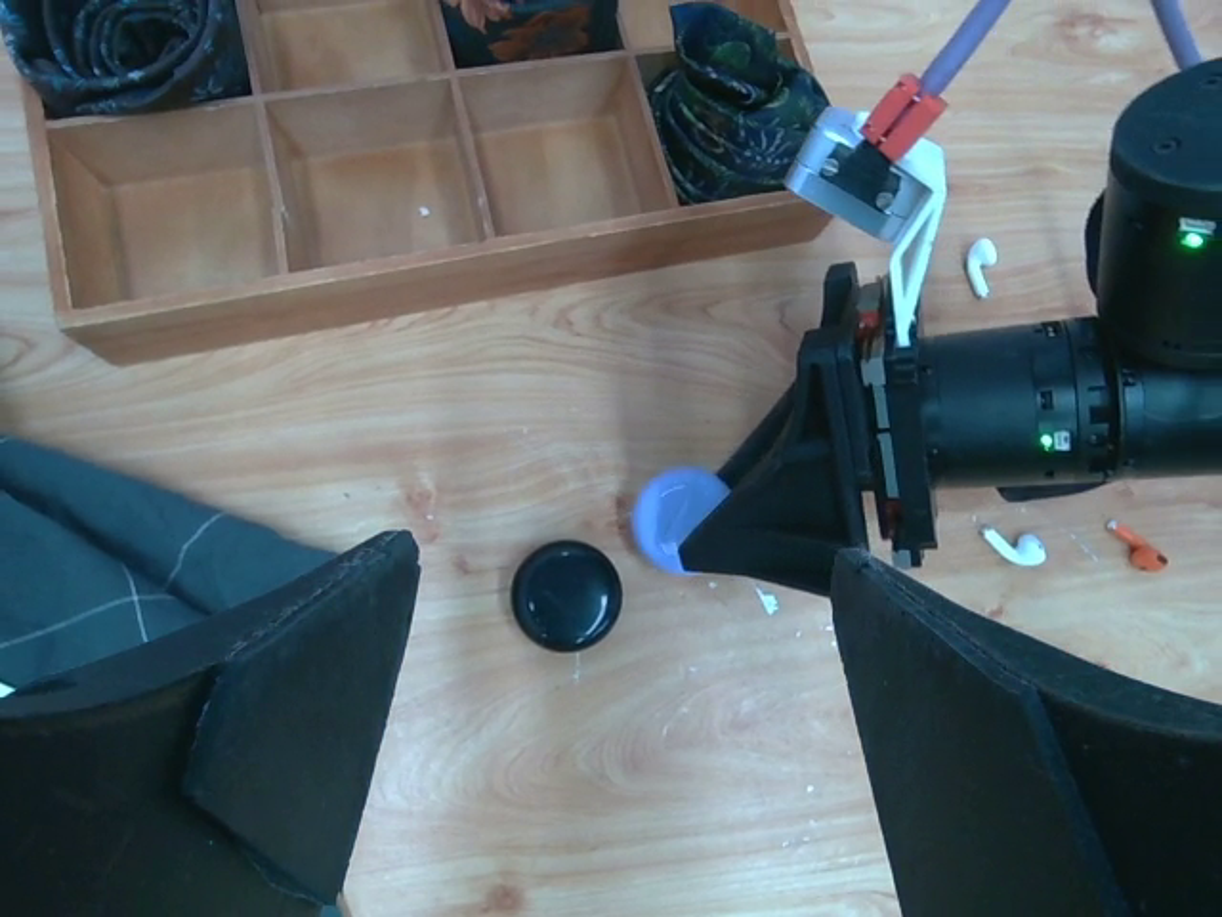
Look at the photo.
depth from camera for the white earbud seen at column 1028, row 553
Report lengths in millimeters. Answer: roughly 375 mm
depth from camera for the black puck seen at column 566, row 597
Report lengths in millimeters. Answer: roughly 323 mm
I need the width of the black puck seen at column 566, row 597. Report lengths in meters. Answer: roughly 0.047 m
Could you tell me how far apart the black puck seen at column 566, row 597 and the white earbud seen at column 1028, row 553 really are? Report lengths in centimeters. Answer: roughly 23.6 cm
